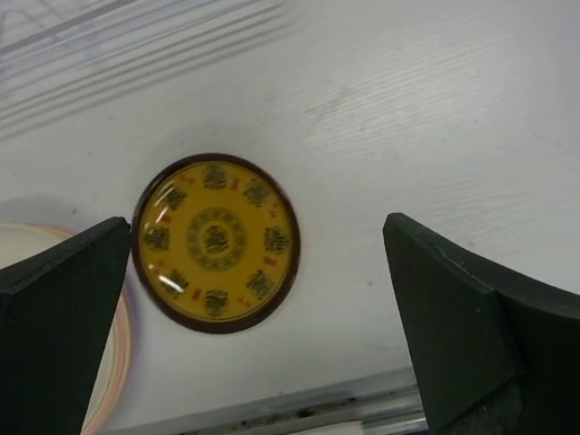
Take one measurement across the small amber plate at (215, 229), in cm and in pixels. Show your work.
Actual span ≈ 15.0 cm
Edge pixels: (216, 154), (216, 333)
Apparent span = 333 − 154 = 179 px
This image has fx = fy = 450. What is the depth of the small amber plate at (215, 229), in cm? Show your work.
Depth = focal length × actual span ÷ apparent span = 450 × 15.0 ÷ 179 = 37.7 cm
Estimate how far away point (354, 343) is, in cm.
37.2
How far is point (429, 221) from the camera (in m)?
0.369
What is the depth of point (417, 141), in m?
0.377
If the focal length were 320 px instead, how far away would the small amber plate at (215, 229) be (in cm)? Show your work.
Depth = focal length × actual span ÷ apparent span = 320 × 15.0 ÷ 179 = 26.8 cm
